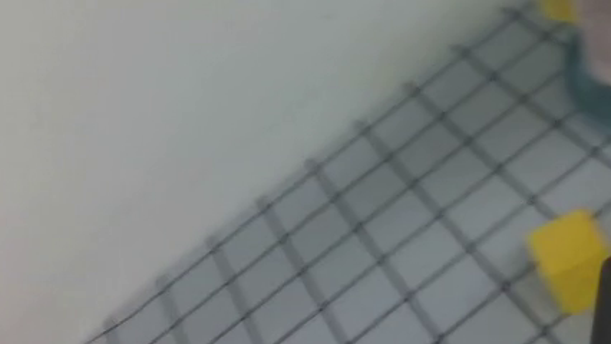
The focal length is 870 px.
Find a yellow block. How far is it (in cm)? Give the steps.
Pixel: (567, 247)
Endpoints: (544, 278), (607, 247)
Size in pixels = sqrt((607 - 544)^2 + (278 - 247)^2) = 70 px
True size: about 3.8 cm
Depth = focal length * true size / size in pixels = 870 * 3.8 / 70 = 47.2 cm
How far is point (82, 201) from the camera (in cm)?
66.7
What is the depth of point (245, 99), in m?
0.684
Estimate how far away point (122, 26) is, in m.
0.619
